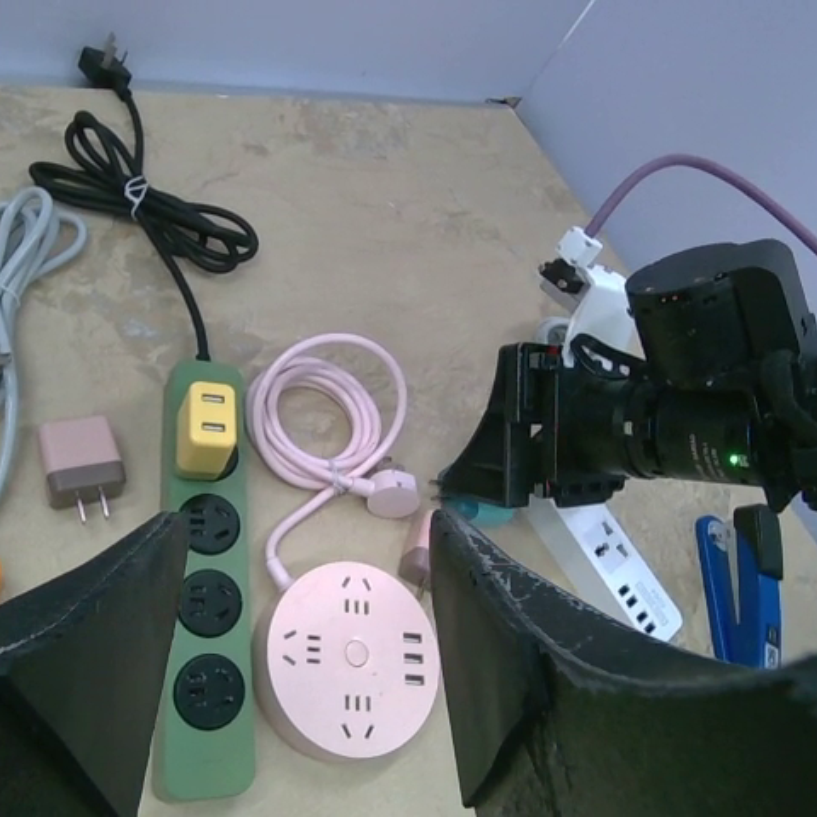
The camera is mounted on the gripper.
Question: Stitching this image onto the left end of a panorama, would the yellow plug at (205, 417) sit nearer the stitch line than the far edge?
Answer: No

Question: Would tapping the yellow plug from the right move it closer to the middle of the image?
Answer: No

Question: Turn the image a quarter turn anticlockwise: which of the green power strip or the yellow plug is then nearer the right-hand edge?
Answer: The green power strip

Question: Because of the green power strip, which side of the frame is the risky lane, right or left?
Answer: Left

